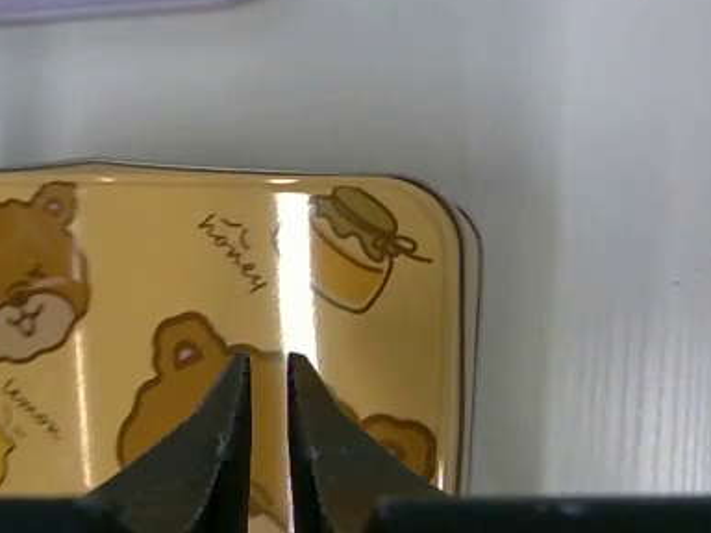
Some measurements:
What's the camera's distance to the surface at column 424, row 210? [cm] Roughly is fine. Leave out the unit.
18
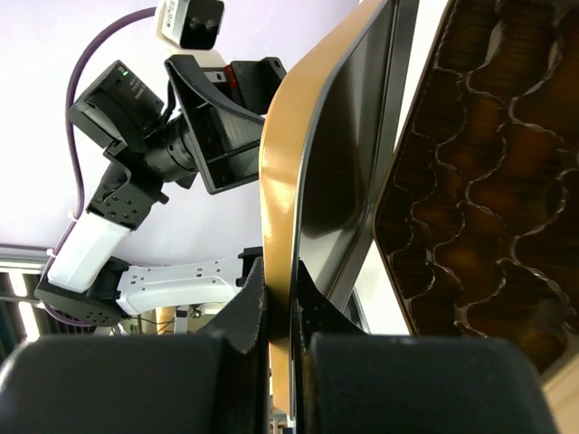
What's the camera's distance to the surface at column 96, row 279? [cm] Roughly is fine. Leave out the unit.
52
